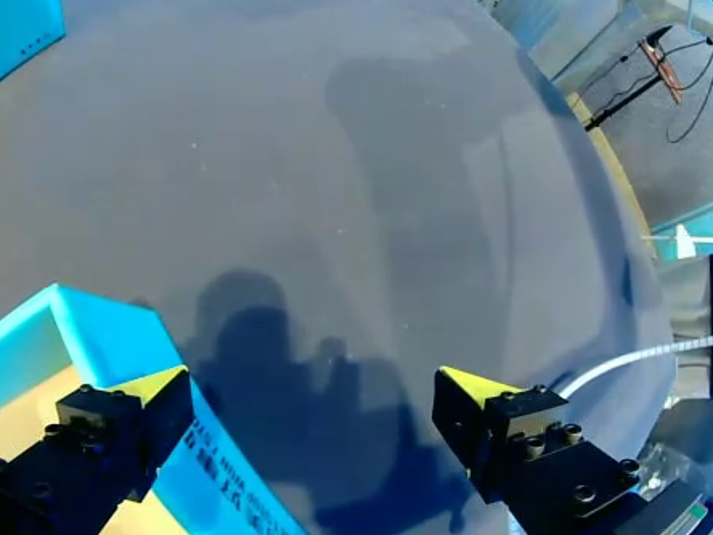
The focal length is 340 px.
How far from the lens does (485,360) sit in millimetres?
309

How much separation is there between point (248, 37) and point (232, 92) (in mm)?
90

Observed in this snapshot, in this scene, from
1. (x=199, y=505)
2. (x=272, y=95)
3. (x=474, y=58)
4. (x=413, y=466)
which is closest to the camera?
(x=199, y=505)

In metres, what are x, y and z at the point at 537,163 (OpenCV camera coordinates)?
(0.239, -0.129, 0.383)

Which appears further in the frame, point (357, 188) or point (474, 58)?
point (474, 58)

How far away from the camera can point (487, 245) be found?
1.095 feet

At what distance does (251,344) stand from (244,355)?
0.011 meters

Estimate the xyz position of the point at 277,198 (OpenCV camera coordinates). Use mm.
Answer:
(-68, -60, 284)

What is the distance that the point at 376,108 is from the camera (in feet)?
1.086

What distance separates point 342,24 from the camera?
34.9 centimetres

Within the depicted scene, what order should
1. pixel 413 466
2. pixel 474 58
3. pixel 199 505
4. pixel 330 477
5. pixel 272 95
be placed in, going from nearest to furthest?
pixel 199 505 < pixel 330 477 < pixel 413 466 < pixel 272 95 < pixel 474 58

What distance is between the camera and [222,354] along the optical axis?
248 millimetres

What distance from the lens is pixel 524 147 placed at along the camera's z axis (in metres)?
0.382

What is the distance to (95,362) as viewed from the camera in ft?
0.355

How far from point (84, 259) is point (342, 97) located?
30.0 cm

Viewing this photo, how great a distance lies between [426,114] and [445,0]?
0.941 feet

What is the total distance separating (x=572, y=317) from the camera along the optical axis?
1.159 feet

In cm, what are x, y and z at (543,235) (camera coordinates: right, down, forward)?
(22.5, -3.4, 36.1)

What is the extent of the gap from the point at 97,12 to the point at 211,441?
1.783 feet

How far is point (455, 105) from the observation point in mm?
363

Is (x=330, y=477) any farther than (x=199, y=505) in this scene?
Yes

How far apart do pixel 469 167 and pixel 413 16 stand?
0.833 feet

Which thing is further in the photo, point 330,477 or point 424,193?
point 424,193
